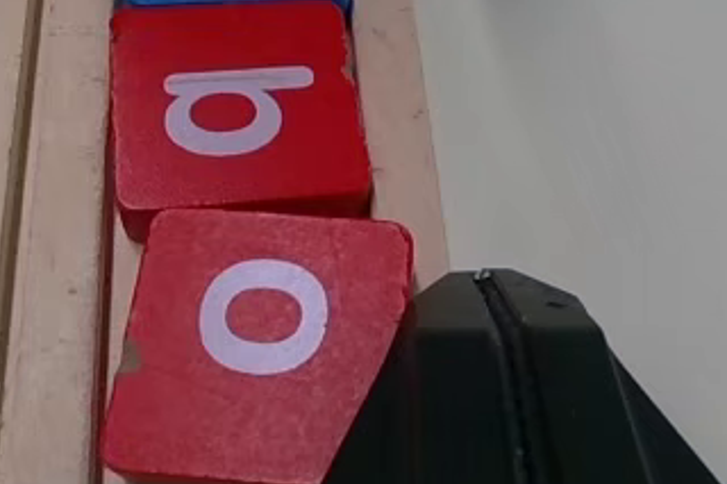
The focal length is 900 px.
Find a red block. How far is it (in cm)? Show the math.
Position in the image: (264, 314)
Edges: (129, 331), (378, 368)
Size in pixels = √((378 − 129)² + (368 − 331)²) = 252 px
Actual size ≈ 2.4 cm
Distance = focal length × actual size ÷ size in pixels = 900 × 2.4 ÷ 252 = 8.6 cm
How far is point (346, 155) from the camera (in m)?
0.101
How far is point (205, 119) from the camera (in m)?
0.100
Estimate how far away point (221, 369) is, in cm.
8.6
